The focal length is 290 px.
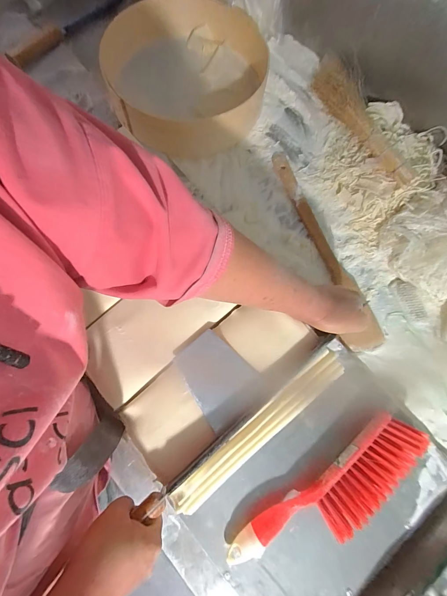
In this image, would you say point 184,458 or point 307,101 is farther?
point 307,101

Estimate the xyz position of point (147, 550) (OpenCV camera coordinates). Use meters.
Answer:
(-0.074, 0.244, 0.278)

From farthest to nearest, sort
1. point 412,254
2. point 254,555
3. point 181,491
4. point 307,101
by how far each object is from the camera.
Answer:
1. point 307,101
2. point 412,254
3. point 254,555
4. point 181,491

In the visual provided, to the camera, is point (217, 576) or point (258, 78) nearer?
point (217, 576)

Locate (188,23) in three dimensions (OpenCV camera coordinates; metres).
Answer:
(-0.072, -0.555, 0.581)

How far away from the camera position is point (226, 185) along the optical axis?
53.9 cm

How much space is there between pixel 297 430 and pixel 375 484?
0.377 feet

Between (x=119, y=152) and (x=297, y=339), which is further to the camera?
(x=297, y=339)

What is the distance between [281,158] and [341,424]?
482 mm

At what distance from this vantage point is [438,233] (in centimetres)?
47.7

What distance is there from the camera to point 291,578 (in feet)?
1.27

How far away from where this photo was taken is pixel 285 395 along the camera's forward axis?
34.4cm

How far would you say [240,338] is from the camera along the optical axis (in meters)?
0.37

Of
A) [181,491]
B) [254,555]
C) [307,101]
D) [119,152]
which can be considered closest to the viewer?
[119,152]

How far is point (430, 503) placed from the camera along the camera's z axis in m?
0.42

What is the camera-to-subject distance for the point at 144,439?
33.8 cm

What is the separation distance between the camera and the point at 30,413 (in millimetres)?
136

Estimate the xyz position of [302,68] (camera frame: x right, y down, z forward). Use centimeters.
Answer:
(16.6, -48.6, 60.6)

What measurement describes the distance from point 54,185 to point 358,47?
0.68 m

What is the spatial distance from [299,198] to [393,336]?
29.6cm

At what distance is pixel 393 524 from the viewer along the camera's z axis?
0.41m

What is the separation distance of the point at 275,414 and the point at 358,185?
439 millimetres

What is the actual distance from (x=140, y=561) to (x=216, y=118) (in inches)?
23.20
